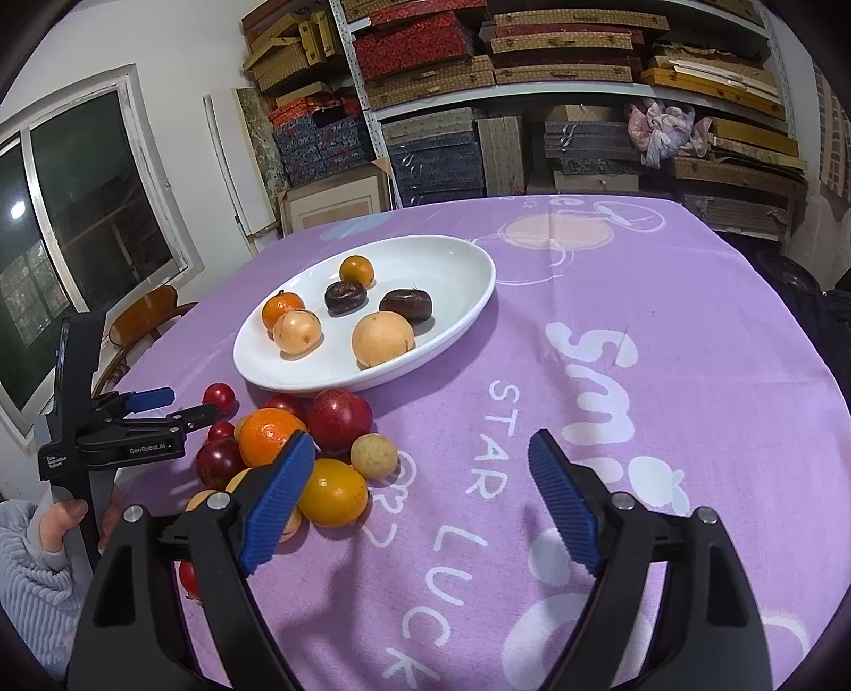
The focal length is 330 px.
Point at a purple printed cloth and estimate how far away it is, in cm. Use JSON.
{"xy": [625, 332], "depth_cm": 22.4}
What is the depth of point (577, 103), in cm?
90.5
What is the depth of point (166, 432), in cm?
16.4
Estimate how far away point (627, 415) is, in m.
0.167
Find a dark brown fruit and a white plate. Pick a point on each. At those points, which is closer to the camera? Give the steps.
Dark brown fruit: pixel (412, 303), depth: about 25.2 cm
White plate: pixel (456, 272), depth: about 32.6 cm
Depths: 25.2 < 32.6
Answer: dark brown fruit
